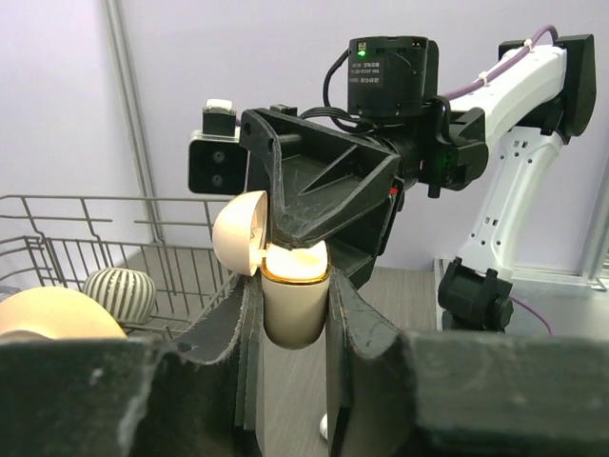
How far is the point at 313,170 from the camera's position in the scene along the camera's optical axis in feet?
0.622

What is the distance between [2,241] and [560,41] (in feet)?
2.804

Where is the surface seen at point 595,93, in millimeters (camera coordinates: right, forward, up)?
(345, 439, 163)

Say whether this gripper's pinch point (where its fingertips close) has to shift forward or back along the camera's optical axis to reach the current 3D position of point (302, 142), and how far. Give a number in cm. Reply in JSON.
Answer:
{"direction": "forward", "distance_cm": 5.6}

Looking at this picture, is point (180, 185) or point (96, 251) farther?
point (180, 185)

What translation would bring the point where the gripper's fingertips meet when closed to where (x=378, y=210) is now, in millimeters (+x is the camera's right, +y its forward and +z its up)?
(42, 50, 29)

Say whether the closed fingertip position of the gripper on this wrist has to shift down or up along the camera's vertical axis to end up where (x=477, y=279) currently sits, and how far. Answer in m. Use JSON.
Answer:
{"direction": "down", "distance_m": 0.045}

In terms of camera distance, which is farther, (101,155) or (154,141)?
(154,141)

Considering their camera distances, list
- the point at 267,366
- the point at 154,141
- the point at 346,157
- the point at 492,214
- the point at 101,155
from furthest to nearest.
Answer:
1. the point at 154,141
2. the point at 101,155
3. the point at 267,366
4. the point at 492,214
5. the point at 346,157

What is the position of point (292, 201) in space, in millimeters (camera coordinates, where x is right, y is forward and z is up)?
(-5, 153, 12)

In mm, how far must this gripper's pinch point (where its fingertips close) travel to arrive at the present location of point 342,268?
50

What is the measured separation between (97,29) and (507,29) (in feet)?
2.694

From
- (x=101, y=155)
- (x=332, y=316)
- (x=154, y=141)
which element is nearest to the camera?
(x=332, y=316)

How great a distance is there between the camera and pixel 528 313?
25.16 inches

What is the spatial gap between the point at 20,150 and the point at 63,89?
0.518ft

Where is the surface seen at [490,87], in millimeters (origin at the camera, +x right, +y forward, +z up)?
(183, 365, 141)

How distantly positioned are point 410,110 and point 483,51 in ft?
1.740

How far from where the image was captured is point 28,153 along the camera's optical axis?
672mm

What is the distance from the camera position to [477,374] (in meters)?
0.032

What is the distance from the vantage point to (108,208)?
86.3 cm

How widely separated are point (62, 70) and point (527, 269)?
102.0 cm

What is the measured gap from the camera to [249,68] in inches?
31.18

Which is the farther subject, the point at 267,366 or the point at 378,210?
the point at 267,366

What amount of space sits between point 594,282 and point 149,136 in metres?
1.029

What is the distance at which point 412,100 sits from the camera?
0.844 feet

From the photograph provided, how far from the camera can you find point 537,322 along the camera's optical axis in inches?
24.29

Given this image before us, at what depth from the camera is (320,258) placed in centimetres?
12.3
